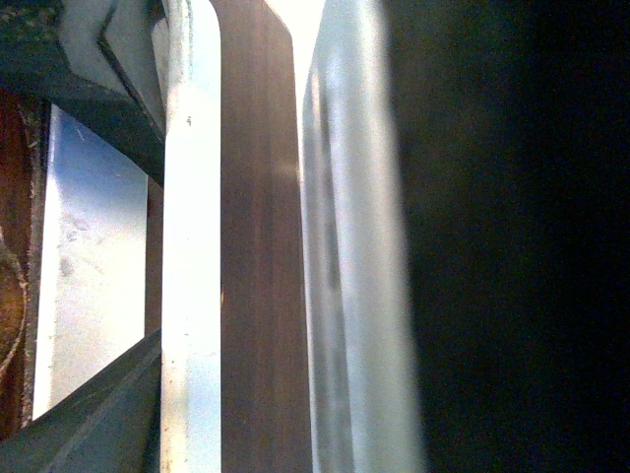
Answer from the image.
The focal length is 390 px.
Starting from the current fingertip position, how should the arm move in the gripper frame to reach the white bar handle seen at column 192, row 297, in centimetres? Left by 3.5 centimetres; up by 1.8 centimetres; back by 1.2 centimetres
